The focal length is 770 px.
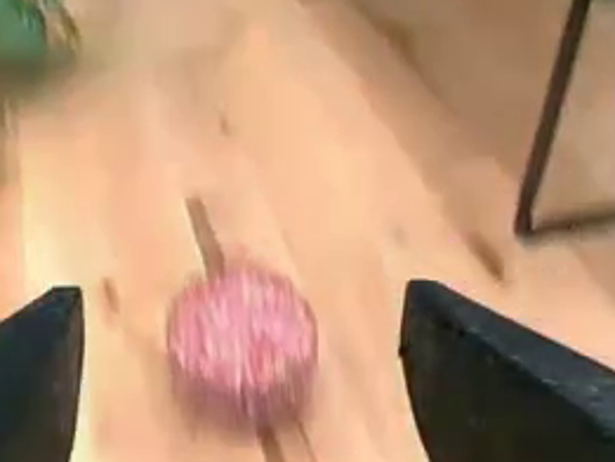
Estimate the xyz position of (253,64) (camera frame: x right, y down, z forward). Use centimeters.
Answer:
(-3.9, -11.5, 52.3)

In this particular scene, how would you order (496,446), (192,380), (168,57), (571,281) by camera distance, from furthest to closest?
(168,57) > (571,281) > (192,380) > (496,446)

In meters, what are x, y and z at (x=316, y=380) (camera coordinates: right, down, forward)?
(0.002, 0.065, 0.346)

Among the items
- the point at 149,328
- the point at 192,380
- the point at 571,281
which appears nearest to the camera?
the point at 192,380

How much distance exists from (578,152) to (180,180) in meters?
0.227

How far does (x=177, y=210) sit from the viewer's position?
419 millimetres

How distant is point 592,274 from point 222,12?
0.326 metres

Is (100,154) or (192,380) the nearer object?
(192,380)

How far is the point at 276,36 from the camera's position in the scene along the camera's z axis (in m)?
0.549

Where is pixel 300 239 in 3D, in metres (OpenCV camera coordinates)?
(-0.006, 0.004, 0.407)

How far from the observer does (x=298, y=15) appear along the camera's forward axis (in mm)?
571

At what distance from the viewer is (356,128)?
47.4 cm

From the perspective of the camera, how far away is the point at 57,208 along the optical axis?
417mm

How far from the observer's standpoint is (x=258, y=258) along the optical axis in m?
0.397

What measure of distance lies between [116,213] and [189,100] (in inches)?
4.44

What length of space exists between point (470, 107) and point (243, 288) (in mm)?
230

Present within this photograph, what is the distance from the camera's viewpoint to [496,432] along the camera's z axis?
8.7 centimetres

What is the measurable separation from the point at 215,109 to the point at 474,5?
0.223 metres

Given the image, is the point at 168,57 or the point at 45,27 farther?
the point at 168,57

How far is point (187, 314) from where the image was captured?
0.316 m

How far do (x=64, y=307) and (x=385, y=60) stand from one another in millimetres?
463

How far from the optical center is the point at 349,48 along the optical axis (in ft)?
1.769

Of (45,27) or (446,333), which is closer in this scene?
(446,333)
